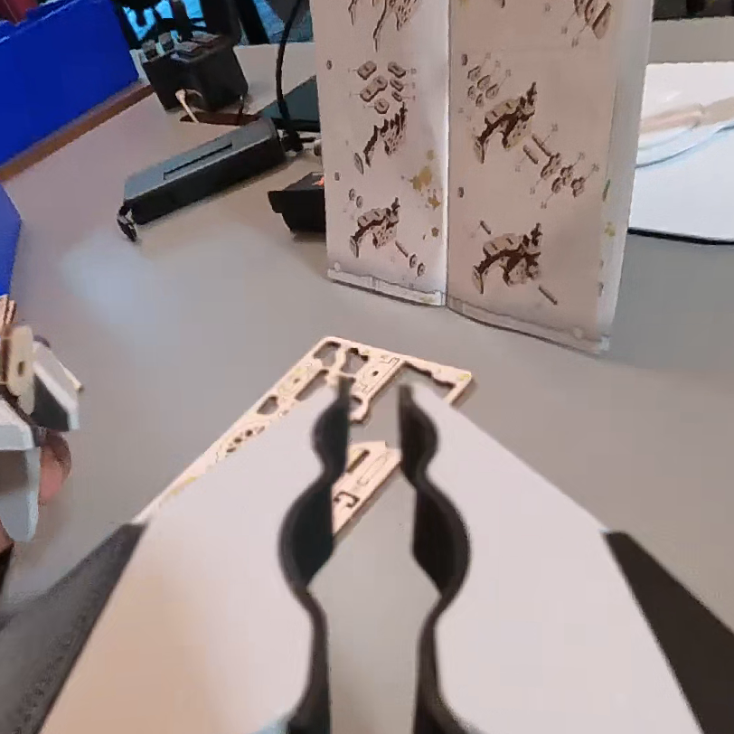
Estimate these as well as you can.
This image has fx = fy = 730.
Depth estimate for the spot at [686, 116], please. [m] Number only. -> 0.395
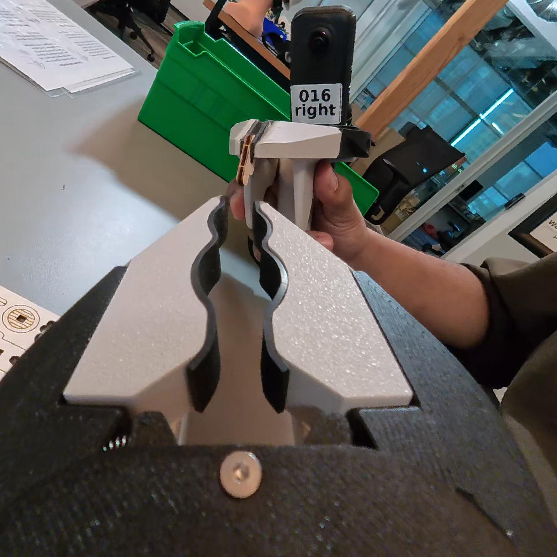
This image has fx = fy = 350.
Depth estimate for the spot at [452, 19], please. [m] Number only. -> 2.316
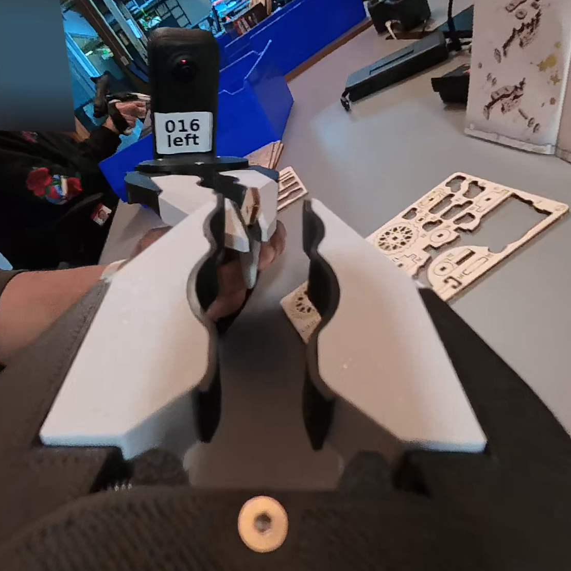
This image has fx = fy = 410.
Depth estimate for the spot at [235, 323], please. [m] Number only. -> 0.323
